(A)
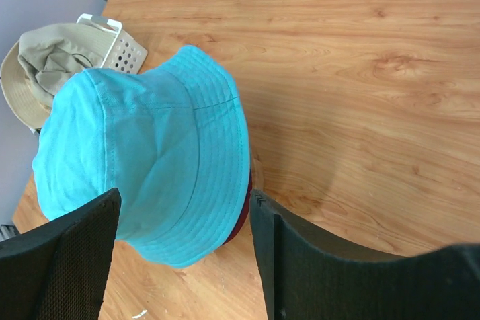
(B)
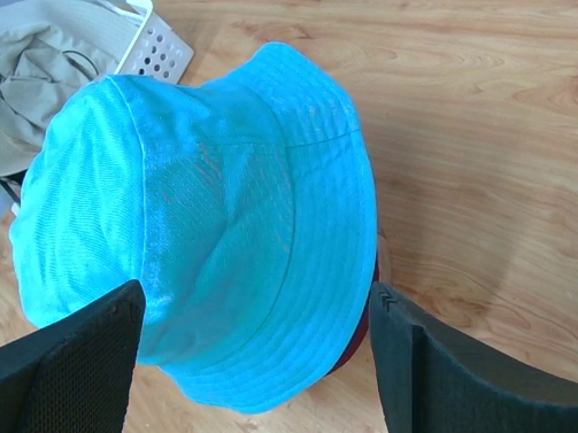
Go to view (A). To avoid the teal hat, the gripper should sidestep right.
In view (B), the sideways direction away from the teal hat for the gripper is right.
